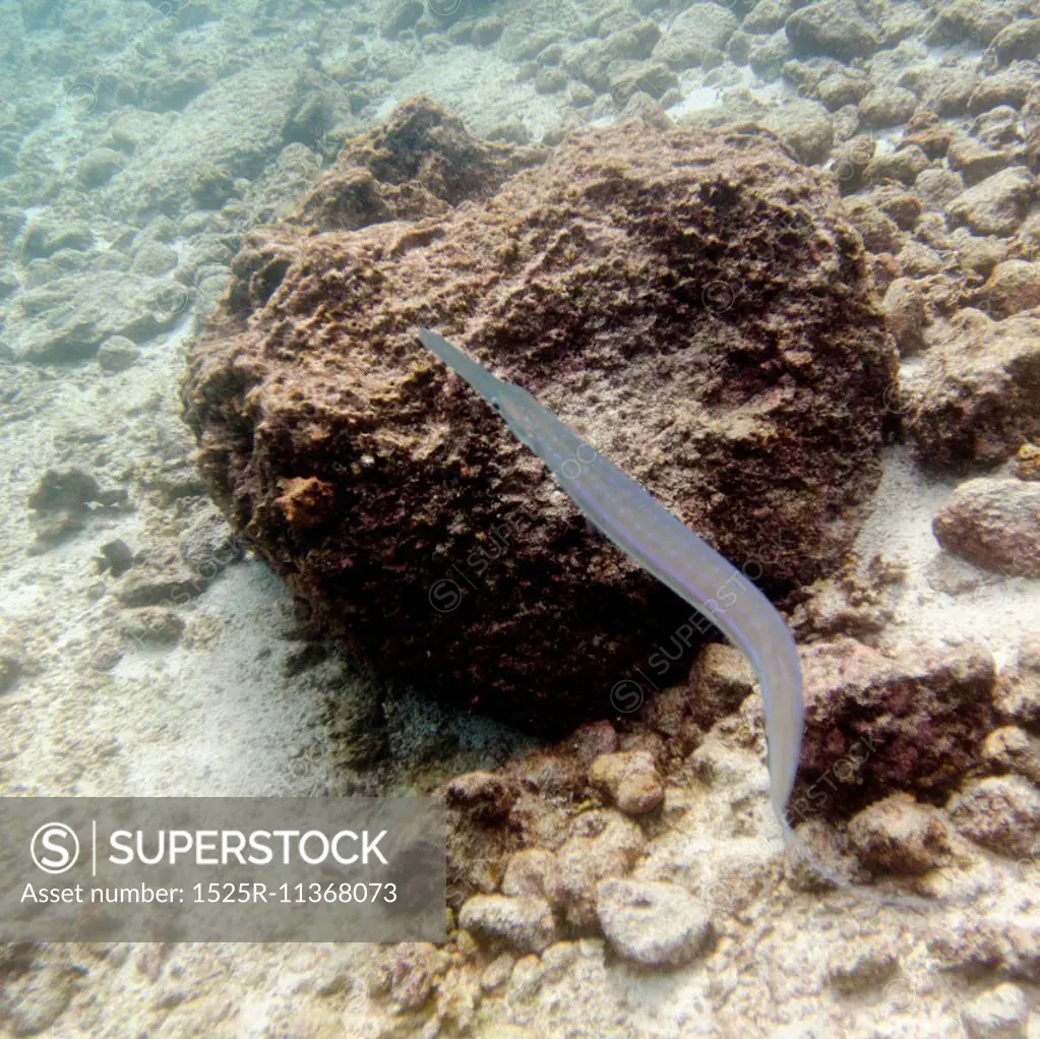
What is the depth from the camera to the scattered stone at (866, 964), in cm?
230.5
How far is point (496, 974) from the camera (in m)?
2.91
